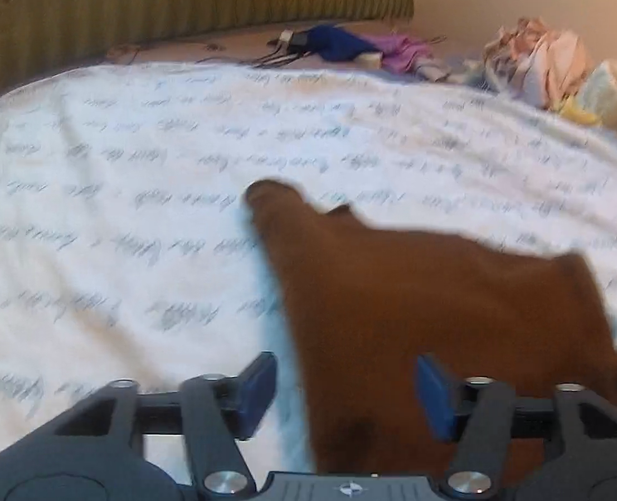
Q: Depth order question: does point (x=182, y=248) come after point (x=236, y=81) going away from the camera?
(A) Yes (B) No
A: B
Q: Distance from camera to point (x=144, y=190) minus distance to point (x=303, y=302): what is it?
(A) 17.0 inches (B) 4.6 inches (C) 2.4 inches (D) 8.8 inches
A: B
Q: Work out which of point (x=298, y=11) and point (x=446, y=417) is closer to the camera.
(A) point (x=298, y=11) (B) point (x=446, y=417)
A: B
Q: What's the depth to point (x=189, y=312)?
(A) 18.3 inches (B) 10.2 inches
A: B
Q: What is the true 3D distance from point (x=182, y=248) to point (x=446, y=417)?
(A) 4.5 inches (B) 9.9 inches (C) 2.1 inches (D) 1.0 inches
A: B
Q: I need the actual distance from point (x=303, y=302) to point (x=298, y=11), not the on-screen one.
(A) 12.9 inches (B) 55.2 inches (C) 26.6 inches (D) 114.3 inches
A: B
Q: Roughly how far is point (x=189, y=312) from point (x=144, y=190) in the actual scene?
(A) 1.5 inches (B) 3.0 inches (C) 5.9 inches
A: C
